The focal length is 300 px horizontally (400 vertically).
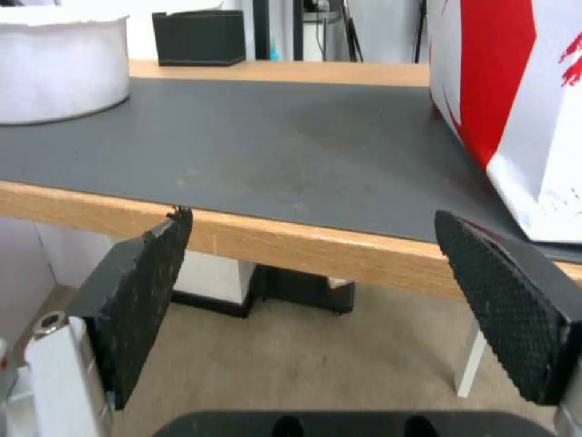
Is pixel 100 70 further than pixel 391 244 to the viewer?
Yes

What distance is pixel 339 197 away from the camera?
26.5cm

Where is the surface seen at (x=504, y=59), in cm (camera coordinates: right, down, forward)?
(14.2, -8.1, 19.7)

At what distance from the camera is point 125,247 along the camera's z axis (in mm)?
93

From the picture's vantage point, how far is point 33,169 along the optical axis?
0.321 meters

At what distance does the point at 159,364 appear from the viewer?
1.087 metres

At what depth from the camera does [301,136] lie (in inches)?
14.43

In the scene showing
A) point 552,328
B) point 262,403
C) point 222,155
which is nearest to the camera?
point 552,328

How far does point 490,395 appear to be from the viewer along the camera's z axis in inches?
37.31

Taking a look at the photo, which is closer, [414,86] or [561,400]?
[561,400]

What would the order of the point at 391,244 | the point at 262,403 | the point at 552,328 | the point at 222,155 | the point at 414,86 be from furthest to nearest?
the point at 262,403 → the point at 414,86 → the point at 222,155 → the point at 391,244 → the point at 552,328

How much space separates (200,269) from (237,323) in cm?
22.8

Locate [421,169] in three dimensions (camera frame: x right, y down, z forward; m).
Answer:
(0.131, -0.038, 0.301)

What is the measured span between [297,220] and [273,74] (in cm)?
46.6

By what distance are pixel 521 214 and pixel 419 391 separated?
918mm

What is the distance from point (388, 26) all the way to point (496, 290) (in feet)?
9.480

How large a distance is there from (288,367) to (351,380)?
22.4 cm

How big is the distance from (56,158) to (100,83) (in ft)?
0.413

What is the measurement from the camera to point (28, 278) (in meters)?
1.257

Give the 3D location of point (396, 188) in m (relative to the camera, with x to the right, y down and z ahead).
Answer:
(0.096, -0.022, 0.275)

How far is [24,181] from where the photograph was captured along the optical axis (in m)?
0.304

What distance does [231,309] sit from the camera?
4.032 ft

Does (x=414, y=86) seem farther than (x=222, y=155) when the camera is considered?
Yes
